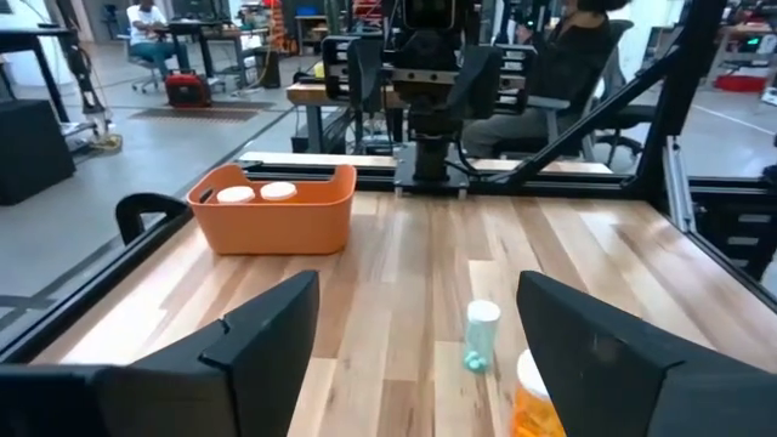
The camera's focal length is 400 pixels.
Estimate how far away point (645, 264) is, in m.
0.484
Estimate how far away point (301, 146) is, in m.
2.127
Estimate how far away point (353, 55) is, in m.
0.344
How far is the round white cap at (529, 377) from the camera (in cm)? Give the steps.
True size ~ 2.9 cm
Opposite edges: (520, 356), (539, 398)
Size in the image = sqrt((539 - 520)**2 + (398 - 356)**2) = 46 px
Distance from the camera = focal length * true size / size in the image = 400 * 2.9 / 46 = 25.2 cm
